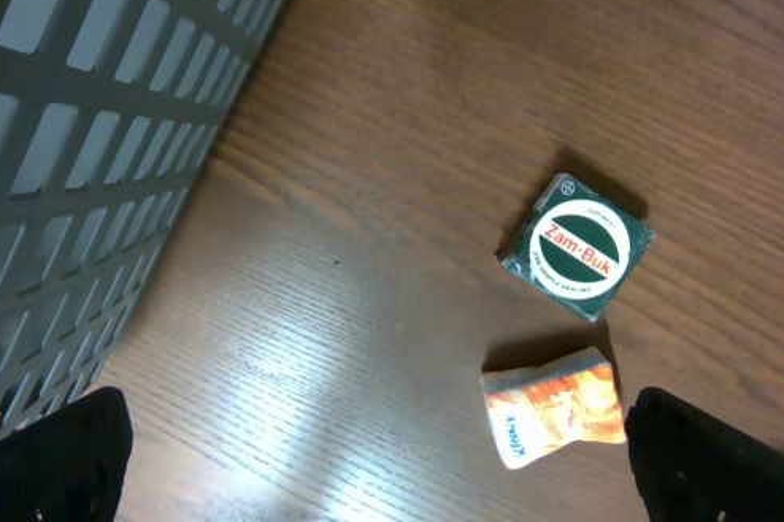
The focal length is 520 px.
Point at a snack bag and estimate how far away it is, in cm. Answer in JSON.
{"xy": [551, 402], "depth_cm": 28.9}
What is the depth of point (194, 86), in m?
0.229
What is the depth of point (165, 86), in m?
0.199
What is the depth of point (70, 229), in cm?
18.2
